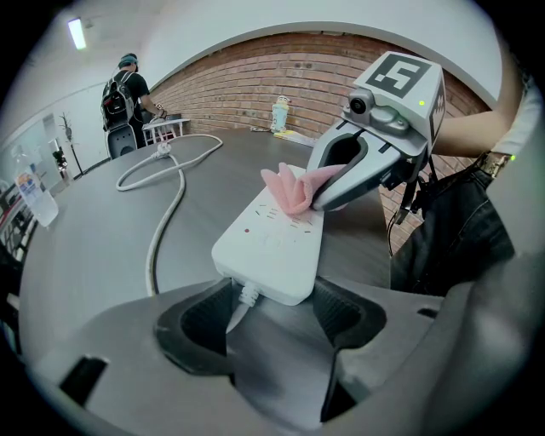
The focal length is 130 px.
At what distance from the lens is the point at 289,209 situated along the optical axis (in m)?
0.132

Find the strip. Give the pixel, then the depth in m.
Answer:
[271, 246], 0.105 m

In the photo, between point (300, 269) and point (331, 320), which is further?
point (300, 269)

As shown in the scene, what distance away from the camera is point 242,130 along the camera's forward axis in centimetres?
66.2

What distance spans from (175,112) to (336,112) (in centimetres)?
227.4

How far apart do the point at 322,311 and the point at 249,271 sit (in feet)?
0.187

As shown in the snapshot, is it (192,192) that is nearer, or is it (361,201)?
(192,192)

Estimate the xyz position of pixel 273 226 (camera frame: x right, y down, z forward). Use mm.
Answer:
(1, 9, 122)

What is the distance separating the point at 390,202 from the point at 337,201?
0.822 m

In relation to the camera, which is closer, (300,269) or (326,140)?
(300,269)

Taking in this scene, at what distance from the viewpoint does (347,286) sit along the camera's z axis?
2.50 inches

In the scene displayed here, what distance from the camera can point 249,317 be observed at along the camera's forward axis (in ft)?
0.280

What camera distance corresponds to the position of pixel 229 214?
0.543 ft

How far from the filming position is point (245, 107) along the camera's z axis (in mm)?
838

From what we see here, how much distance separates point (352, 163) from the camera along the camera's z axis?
111mm

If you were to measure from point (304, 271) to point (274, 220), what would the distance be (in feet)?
0.186

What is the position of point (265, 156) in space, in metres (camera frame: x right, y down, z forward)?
(-0.022, -0.176, 0.355)

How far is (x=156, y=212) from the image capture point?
5.71 inches
